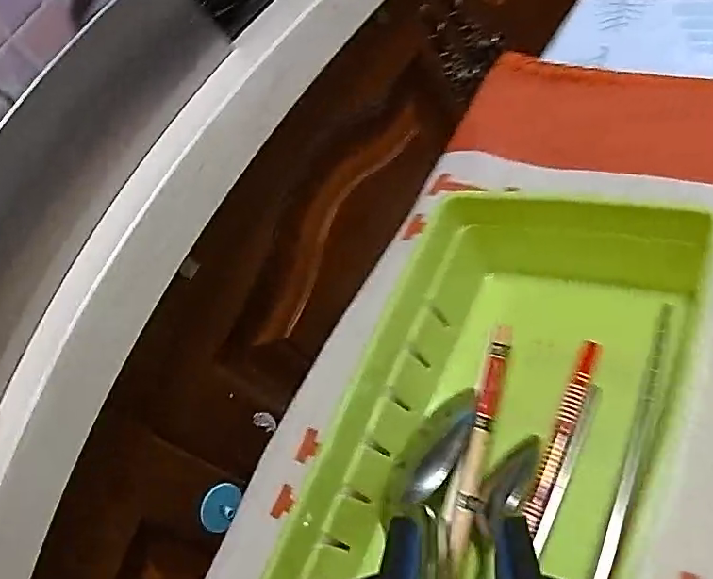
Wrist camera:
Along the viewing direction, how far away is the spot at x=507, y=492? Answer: 19.4cm
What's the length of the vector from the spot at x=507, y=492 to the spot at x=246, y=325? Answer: 23.4cm
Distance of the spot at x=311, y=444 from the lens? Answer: 26.3cm
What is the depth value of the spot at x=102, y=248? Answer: 30.5cm
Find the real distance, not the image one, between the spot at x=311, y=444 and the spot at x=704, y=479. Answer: 17.2cm
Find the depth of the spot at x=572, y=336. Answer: 22.5cm
